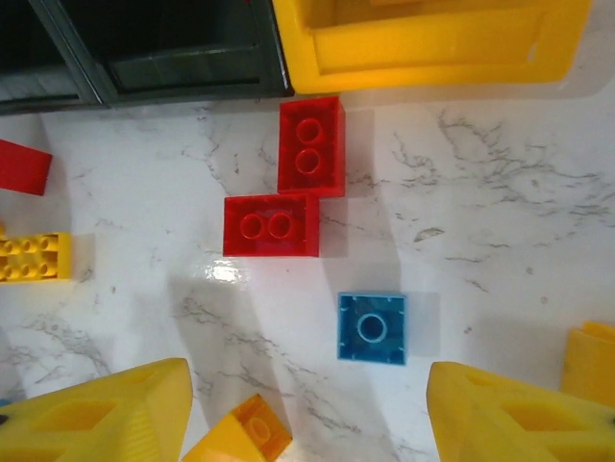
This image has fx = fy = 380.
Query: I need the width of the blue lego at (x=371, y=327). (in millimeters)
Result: 32 mm
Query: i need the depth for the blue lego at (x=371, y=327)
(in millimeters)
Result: That's 177 mm.
